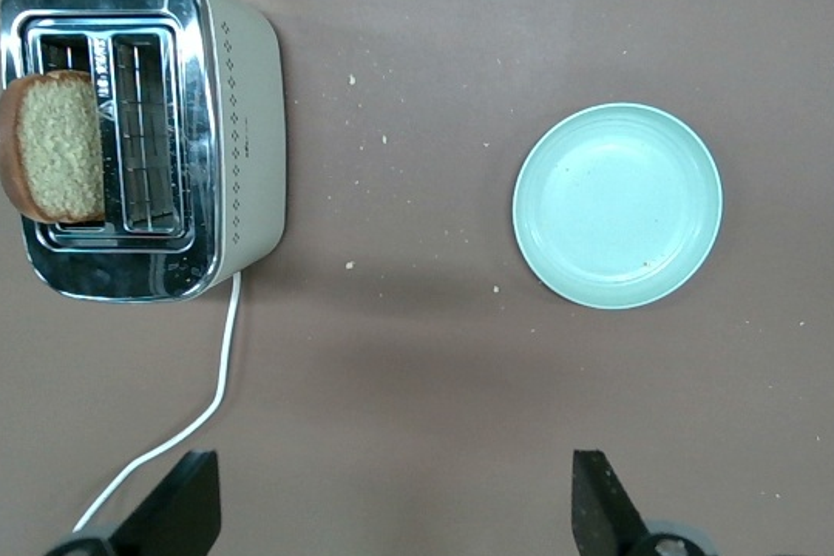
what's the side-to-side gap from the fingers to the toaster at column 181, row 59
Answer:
left 0.165 m
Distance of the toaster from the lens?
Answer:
approx. 0.409 m
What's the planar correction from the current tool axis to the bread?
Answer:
left 0.252 m, then up 0.109 m
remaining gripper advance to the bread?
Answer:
approx. 0.247 m
